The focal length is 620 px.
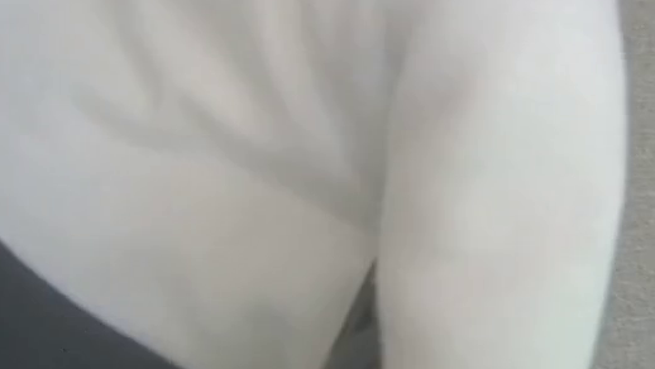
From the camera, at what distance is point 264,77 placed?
4.06 inches

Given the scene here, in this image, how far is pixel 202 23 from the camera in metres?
0.110

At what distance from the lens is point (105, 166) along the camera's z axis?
119 mm

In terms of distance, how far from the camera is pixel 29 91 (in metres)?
0.125

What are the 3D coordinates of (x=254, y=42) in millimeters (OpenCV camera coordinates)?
(-12, -23, 105)

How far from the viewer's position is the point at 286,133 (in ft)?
0.340

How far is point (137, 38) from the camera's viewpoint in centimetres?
11.6

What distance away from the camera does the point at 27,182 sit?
0.125 m

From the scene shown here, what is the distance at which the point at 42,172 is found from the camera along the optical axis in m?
0.124

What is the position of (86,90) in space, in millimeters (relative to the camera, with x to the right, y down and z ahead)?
(-43, -17, 120)

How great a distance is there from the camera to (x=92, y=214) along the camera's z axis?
0.398ft

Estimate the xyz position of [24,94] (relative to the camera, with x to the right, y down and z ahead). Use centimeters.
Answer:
(-5.6, -1.7, 12.5)
